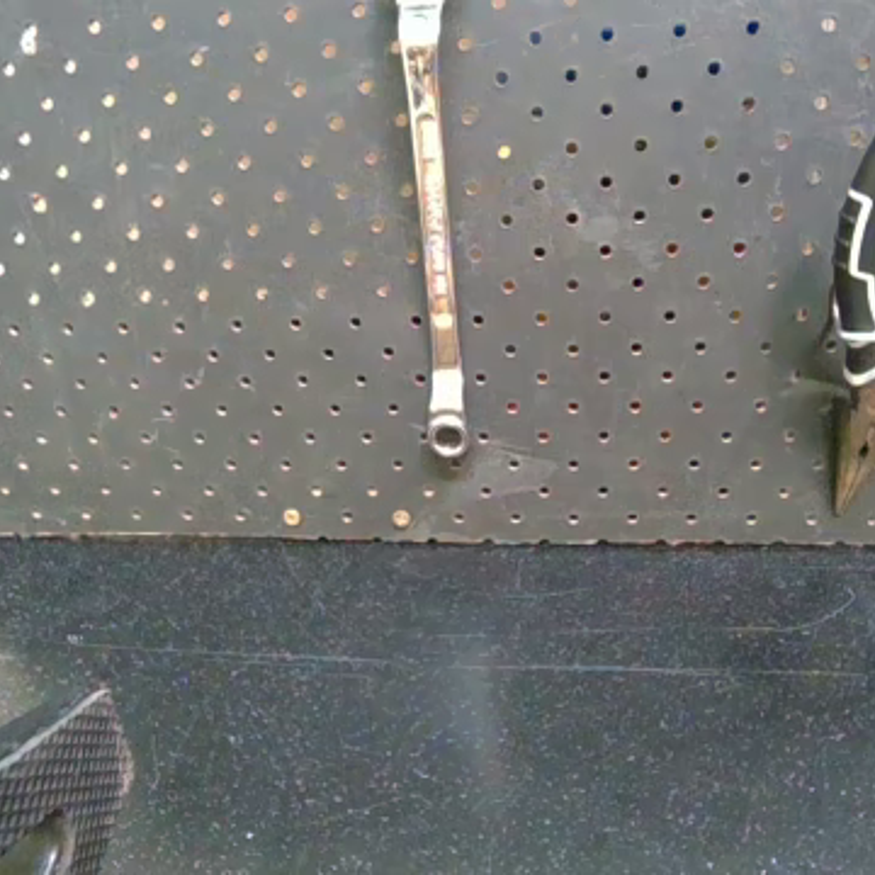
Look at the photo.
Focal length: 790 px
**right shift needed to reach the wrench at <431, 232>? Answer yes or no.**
No

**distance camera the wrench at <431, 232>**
30.9 centimetres

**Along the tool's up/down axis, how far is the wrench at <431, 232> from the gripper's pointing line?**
0.9 centimetres up

